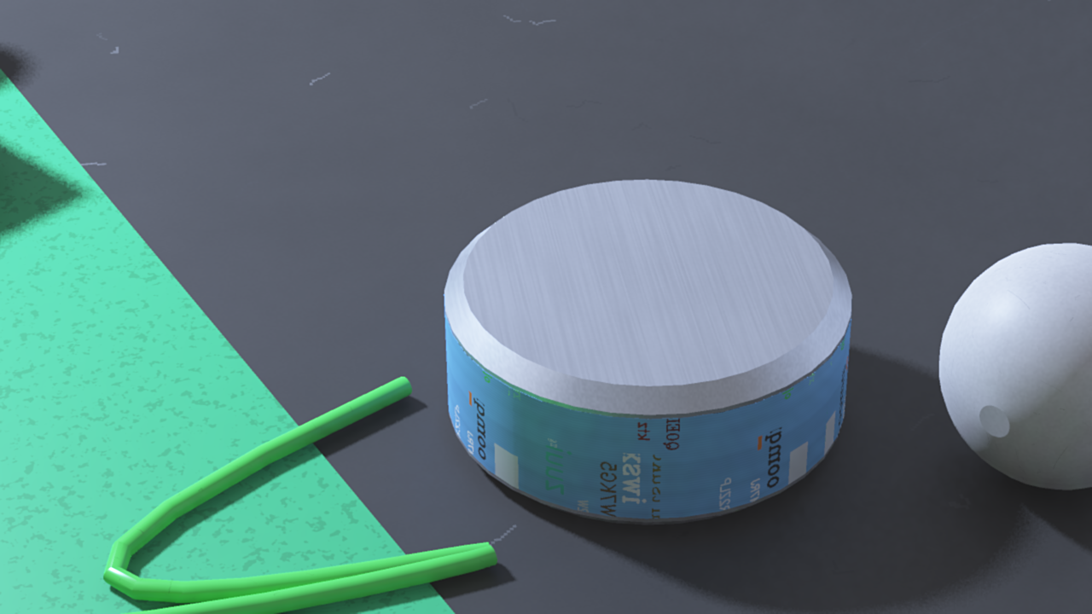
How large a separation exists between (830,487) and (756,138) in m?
0.142

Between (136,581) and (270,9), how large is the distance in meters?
0.247

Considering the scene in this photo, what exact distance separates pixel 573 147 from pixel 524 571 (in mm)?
164

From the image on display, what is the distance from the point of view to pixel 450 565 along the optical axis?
492 millimetres

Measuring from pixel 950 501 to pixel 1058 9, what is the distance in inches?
8.76

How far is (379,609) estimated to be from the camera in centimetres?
48.8

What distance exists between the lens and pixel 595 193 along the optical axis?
54.8cm

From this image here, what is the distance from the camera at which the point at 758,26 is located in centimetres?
68.4

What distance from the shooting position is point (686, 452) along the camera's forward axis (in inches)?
19.44

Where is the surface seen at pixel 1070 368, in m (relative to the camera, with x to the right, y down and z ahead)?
(0.102, 0.012, 0.485)

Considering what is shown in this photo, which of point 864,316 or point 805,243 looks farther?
point 864,316

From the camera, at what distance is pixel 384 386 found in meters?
0.541

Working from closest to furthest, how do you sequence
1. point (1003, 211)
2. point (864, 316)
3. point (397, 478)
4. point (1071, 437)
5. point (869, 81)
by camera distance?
point (1071, 437) < point (397, 478) < point (864, 316) < point (1003, 211) < point (869, 81)

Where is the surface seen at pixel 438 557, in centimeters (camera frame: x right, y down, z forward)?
(-2.1, 4.9, 49.4)

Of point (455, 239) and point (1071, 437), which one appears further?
point (455, 239)

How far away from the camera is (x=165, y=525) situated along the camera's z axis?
507mm

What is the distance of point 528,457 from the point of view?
50.4 centimetres

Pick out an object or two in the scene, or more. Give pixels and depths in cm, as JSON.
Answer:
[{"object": "can", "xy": [647, 350], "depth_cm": 49.9}]
